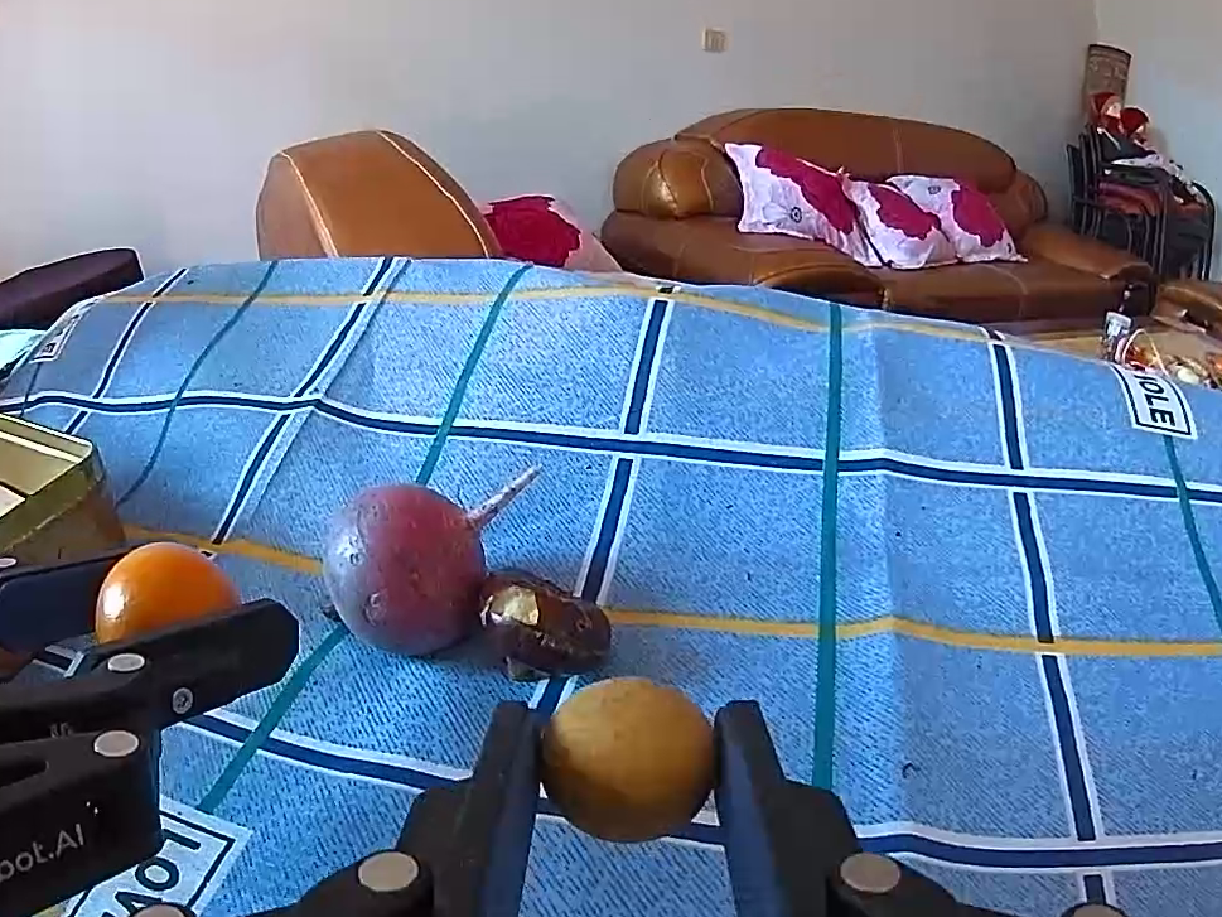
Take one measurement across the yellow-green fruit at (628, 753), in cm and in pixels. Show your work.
Actual size ≈ 2.5 cm
Endpoints: (628, 677), (628, 840)
Apparent size = 840 − 677 = 163 px
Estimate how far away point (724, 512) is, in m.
0.283
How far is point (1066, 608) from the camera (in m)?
0.234
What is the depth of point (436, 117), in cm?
224.4
